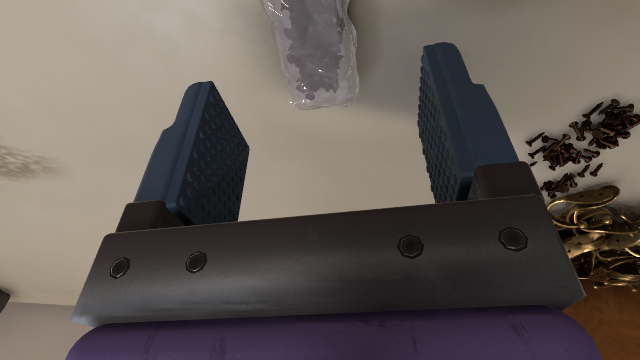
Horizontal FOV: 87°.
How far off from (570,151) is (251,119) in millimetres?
216

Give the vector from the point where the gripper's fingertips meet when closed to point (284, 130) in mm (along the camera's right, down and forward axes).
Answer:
(-24, -4, 91)

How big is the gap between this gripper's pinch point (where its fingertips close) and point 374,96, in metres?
0.077

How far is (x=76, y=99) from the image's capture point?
19.9 cm

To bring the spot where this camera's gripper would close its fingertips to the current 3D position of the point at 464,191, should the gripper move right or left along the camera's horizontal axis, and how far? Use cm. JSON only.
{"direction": "right", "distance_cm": 3.5}

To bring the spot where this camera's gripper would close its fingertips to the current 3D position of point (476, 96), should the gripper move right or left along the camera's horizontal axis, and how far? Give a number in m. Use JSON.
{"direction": "right", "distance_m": 0.041}

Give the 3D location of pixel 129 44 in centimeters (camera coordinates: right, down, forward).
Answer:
(-9.6, -6.8, 16.9)

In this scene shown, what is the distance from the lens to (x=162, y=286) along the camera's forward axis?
2.66 inches

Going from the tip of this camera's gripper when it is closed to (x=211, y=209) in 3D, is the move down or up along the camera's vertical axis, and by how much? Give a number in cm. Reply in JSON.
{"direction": "down", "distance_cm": 3.8}

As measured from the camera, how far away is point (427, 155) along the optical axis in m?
0.121

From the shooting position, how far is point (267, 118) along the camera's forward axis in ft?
0.691

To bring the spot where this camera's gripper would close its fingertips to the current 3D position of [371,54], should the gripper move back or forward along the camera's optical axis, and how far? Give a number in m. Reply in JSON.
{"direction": "forward", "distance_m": 0.045}

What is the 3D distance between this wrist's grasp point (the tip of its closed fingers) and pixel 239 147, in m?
0.038

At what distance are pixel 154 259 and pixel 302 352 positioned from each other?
0.038 m

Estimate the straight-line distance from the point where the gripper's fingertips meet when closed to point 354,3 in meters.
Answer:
0.058

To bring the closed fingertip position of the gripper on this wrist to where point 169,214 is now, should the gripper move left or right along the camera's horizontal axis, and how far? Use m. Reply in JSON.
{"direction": "left", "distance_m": 0.042}

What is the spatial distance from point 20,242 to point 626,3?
529 mm

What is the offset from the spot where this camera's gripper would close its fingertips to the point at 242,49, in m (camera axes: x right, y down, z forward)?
(-0.041, -0.038, 0.043)

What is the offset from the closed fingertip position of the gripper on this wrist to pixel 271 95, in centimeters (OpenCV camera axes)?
(-2.9, -2.1, 6.7)

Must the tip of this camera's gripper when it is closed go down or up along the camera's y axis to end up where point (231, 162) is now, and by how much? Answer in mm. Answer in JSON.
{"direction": "down", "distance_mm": 22}
